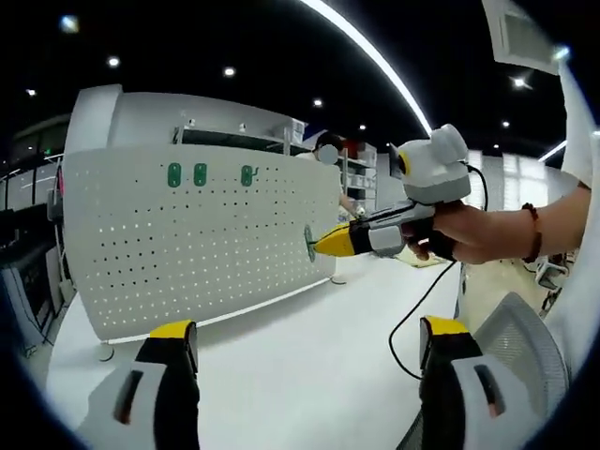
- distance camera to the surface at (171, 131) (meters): 1.982
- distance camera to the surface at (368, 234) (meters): 0.182
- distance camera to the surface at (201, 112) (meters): 2.222
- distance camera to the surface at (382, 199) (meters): 5.261
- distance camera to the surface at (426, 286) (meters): 0.554
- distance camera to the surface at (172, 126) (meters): 1.970
